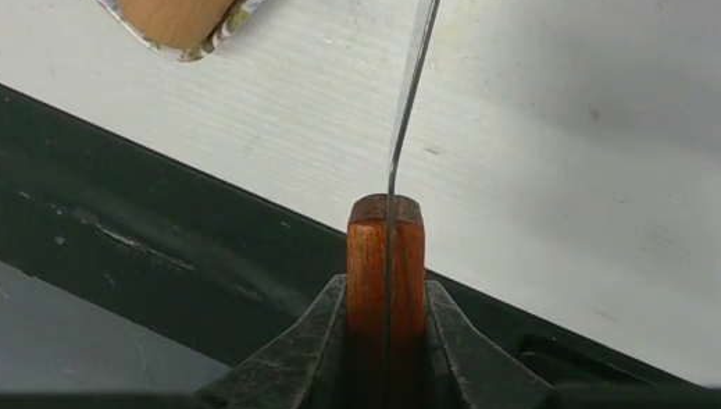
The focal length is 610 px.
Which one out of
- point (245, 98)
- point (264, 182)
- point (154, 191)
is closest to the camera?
point (245, 98)

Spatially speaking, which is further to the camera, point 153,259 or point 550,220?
point 153,259

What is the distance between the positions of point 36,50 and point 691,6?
9.84 inches

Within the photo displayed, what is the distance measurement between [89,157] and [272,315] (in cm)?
11.6

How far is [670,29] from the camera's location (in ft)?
0.551

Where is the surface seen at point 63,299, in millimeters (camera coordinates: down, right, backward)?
(58, -182, -379)

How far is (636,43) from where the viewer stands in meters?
0.173

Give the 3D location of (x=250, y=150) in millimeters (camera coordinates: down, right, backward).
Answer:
(-22, -45, -254)

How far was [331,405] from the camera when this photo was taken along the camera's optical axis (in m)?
0.080

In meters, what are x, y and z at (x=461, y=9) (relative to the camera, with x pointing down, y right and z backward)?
(-0.061, 0.032, -0.187)

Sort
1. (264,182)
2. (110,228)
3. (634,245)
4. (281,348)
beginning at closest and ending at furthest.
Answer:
(281,348) < (634,245) < (264,182) < (110,228)

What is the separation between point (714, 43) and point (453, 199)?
10.2 cm

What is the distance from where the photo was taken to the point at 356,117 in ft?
0.738

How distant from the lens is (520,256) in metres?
0.236

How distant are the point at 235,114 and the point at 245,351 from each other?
0.154 m

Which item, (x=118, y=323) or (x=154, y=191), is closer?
(x=154, y=191)

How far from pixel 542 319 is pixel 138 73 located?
19.6 centimetres

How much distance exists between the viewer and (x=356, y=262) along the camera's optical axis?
11.5 cm

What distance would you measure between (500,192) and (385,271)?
12.0 cm

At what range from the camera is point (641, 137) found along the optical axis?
0.189 metres

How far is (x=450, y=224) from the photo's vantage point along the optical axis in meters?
0.239

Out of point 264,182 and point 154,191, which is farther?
point 154,191

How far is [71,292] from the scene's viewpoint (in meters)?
0.369
